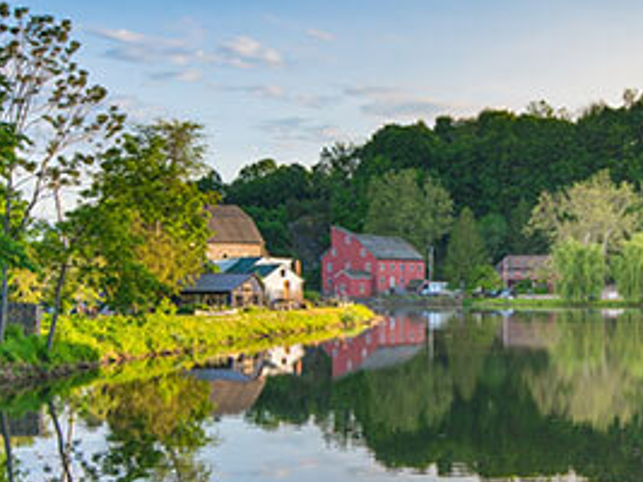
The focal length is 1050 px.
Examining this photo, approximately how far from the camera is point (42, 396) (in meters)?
23.1

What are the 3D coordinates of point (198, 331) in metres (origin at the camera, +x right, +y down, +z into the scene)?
(-4.30, 3.18, 37.61)

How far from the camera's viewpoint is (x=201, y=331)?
37.8 metres

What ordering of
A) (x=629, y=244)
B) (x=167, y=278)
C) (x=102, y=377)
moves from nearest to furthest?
1. (x=102, y=377)
2. (x=167, y=278)
3. (x=629, y=244)

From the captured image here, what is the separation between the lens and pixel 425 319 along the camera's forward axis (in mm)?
60177

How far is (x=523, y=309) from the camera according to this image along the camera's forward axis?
226 ft

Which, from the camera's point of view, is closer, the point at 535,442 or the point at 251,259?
the point at 535,442

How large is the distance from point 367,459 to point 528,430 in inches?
156

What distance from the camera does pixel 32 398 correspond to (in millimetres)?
22629

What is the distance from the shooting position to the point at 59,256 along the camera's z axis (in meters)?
28.4

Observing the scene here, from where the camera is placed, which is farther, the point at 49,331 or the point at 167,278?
the point at 167,278

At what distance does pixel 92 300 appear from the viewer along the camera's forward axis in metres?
34.2

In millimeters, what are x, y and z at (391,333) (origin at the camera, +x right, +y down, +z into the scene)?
(3112, 4082, 46411)

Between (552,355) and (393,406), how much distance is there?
1276 cm

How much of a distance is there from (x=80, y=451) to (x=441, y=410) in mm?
7814

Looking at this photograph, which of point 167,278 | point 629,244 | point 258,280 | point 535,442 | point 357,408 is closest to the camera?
point 535,442

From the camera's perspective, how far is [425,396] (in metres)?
23.3

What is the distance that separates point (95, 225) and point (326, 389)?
8.05 m

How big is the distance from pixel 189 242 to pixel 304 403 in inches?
569

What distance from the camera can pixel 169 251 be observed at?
118 ft

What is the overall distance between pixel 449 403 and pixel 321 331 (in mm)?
27214

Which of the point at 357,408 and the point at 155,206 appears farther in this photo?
the point at 155,206

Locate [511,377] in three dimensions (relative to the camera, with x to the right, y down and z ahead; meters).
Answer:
(4.89, 3.49, 26.83)
